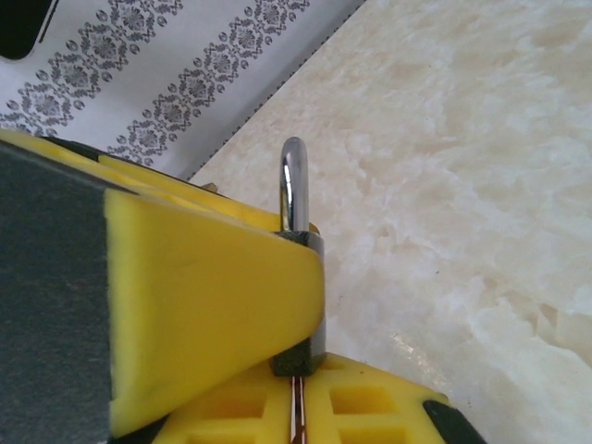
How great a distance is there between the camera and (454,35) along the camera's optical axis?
41.1cm

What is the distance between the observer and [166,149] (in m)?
0.636

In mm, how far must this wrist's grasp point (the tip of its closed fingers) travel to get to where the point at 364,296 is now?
205

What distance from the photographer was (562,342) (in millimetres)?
202

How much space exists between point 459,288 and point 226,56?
544 millimetres

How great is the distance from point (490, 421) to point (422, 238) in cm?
13.4

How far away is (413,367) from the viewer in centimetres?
23.9

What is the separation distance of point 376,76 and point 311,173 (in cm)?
15.7

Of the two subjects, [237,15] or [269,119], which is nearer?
[269,119]

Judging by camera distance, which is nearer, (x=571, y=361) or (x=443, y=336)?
(x=571, y=361)

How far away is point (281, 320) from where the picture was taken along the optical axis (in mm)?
64

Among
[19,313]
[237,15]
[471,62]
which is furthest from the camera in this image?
[237,15]

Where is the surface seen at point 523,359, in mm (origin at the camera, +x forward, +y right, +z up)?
(208, 131, -77)

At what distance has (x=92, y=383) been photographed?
0.051m

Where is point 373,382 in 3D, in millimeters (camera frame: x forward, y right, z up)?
(72, 15, -31)

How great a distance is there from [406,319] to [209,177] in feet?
1.295

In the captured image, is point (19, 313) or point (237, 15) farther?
point (237, 15)

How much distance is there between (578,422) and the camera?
0.593ft

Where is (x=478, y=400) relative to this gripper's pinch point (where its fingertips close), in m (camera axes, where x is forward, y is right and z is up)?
(0.115, 0.105, -0.066)

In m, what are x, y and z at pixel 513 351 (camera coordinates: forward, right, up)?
(0.213, 0.128, -0.074)

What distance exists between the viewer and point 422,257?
0.280 metres

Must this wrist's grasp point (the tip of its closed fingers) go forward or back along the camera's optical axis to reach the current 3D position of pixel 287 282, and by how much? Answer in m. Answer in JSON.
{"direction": "back", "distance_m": 0.029}

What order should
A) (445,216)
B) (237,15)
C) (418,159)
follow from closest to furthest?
(445,216), (418,159), (237,15)

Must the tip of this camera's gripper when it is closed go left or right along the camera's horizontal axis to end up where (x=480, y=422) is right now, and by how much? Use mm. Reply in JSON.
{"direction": "right", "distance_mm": 103}

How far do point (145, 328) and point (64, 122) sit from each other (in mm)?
621

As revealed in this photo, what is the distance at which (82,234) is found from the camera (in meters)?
0.049
